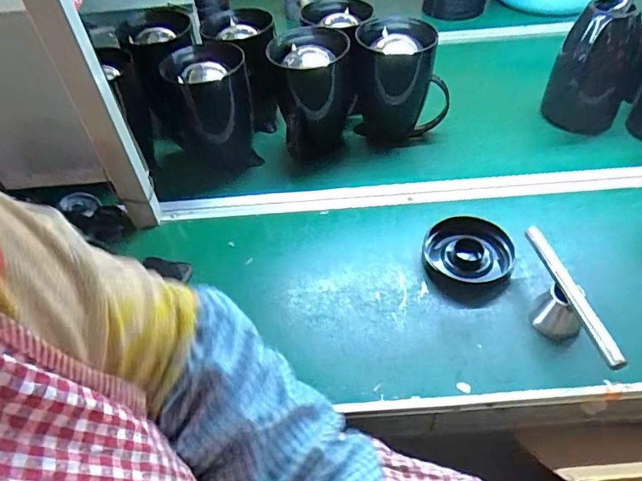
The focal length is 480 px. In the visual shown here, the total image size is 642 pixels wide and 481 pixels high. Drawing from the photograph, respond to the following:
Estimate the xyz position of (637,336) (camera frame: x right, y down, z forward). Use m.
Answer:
(0.410, 0.124, 0.620)

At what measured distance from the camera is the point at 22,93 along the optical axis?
62.6 centimetres

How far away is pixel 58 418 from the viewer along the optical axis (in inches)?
8.43

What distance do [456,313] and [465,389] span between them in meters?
0.11

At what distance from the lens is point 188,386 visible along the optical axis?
31.3 centimetres

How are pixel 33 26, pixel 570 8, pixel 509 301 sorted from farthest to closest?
1. pixel 570 8
2. pixel 509 301
3. pixel 33 26

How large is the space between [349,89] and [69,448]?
748mm

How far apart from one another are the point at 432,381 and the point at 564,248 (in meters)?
0.30

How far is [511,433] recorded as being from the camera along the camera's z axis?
67.5 cm

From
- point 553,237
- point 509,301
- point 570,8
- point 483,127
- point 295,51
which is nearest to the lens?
point 509,301

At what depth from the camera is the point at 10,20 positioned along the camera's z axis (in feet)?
1.76

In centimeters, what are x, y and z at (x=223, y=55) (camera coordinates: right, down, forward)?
(-15.3, -29.0, 76.3)

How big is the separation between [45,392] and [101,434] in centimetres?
4.0

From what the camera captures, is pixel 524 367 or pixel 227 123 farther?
pixel 227 123

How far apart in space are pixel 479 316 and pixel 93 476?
51.1 cm

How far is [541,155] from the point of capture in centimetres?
87.7

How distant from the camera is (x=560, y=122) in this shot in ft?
2.97

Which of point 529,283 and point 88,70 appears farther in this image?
point 529,283

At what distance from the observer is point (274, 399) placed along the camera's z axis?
33.1 cm

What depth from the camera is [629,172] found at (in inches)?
30.80

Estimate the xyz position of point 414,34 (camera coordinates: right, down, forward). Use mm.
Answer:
(155, -341, 798)

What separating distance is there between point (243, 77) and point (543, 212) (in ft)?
1.68

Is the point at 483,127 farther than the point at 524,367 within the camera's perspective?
Yes
